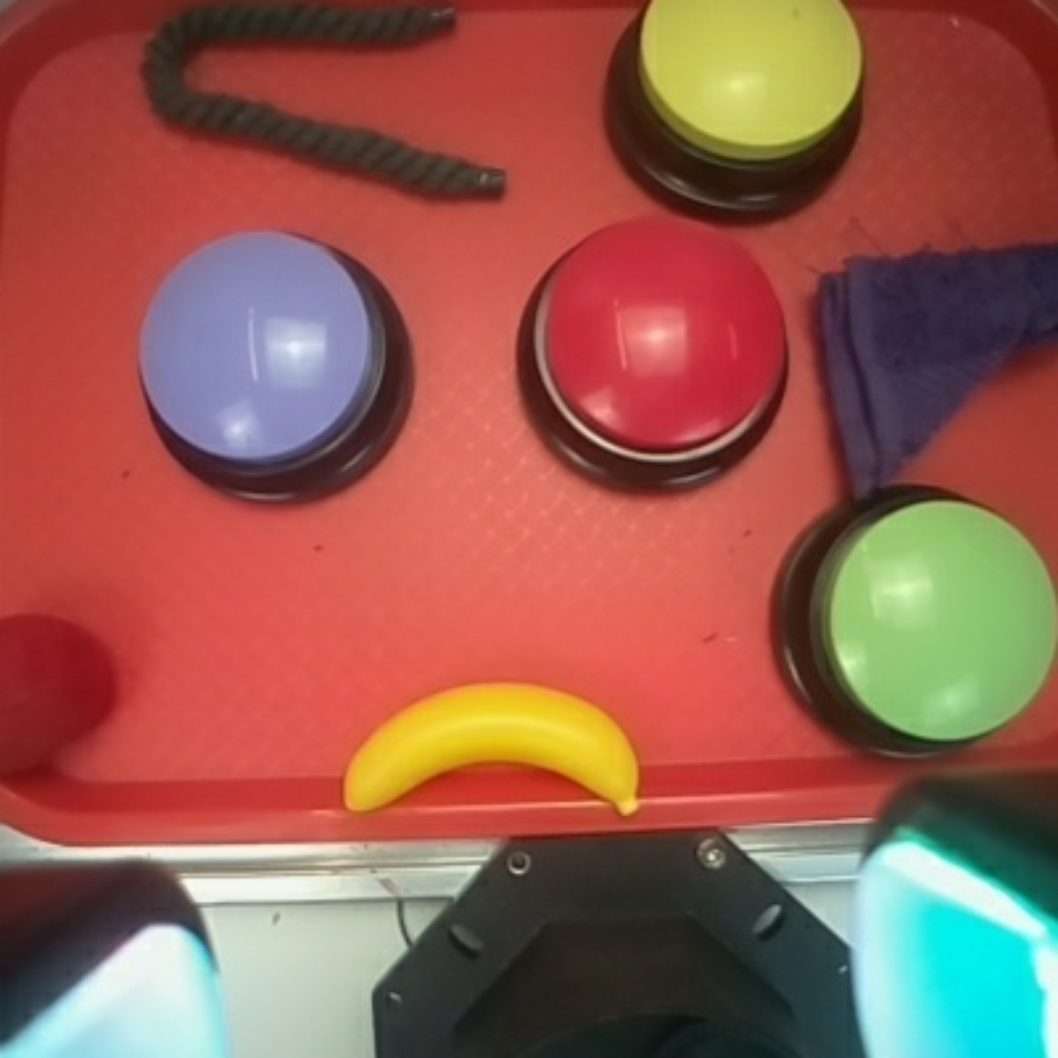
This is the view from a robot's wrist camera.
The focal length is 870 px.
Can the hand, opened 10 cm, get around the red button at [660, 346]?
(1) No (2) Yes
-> 2
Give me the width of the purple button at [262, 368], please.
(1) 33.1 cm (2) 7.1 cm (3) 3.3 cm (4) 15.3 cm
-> 2
